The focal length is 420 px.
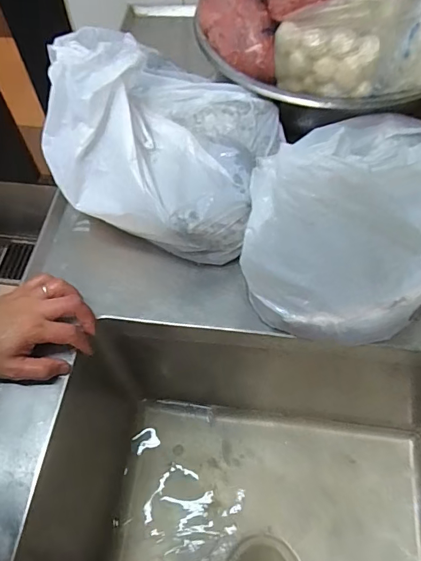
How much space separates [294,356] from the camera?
0.525 m

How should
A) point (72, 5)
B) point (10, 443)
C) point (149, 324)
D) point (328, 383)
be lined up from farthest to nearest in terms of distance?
1. point (72, 5)
2. point (328, 383)
3. point (149, 324)
4. point (10, 443)

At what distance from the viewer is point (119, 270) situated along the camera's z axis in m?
0.544

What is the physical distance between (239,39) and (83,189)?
0.279 meters

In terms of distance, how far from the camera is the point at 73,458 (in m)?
0.735

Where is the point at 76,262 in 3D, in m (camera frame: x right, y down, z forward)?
(-0.175, -0.022, 0.546)

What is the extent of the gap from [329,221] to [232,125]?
21.4 cm

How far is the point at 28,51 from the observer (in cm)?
103.5

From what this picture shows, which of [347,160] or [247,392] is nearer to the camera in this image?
[347,160]

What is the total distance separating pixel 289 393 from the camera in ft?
2.244

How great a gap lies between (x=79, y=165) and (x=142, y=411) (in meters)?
0.464

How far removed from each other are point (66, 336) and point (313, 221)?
0.280 meters

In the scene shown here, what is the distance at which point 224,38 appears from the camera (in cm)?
56.5

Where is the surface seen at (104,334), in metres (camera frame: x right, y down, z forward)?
(-0.134, 0.069, 0.526)

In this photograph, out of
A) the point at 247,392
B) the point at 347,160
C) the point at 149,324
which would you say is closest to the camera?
the point at 347,160

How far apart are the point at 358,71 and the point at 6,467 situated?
1.864 feet

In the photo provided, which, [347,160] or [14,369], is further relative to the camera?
[14,369]

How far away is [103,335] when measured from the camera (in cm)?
52.8

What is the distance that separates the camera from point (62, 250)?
1.795 ft

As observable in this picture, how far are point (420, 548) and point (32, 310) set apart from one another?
650mm

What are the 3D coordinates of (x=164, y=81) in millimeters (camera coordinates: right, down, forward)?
(-58, -244, 537)

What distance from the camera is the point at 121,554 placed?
658 mm

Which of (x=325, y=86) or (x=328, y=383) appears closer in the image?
(x=325, y=86)
